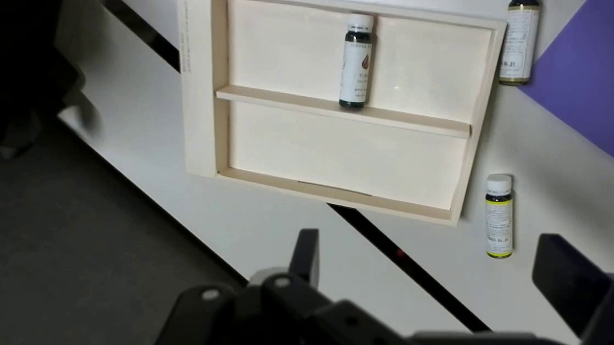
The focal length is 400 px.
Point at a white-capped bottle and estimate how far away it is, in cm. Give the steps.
Location: (355, 68)
Opposite edges: (342, 60), (370, 62)
Apparent size = sqrt((370 - 342)**2 + (62 - 60)**2) = 28 px
Real size ~ 2.4 cm
Depth = focal length * real size / apparent size = 400 * 2.4 / 28 = 34.3 cm
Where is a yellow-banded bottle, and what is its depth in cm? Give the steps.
Location: (499, 225)
Opposite edges: (498, 173), (500, 258)
Apparent size = sqrt((500 - 498)**2 + (258 - 173)**2) = 85 px
Real size ~ 8.1 cm
Depth = focal length * real size / apparent size = 400 * 8.1 / 85 = 38.1 cm
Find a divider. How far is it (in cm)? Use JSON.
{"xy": [297, 101], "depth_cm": 38.5}
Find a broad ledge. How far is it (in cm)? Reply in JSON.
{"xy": [197, 110], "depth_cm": 40.1}
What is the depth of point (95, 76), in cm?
44.1
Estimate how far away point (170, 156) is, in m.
0.457
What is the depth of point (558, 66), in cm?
33.5
